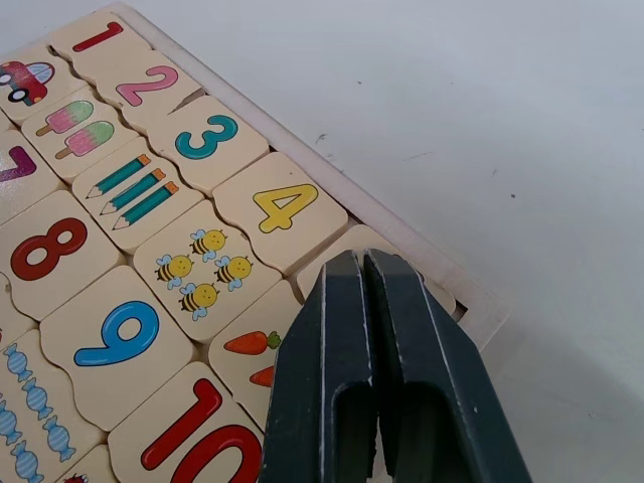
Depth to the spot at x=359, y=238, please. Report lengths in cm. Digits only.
11.3
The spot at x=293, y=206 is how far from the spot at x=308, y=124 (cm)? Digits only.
3.6
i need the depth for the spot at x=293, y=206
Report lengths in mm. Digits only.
117
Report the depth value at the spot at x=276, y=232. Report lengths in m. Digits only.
0.113
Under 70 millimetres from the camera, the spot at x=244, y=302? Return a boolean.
false
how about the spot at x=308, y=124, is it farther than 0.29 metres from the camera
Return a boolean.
false
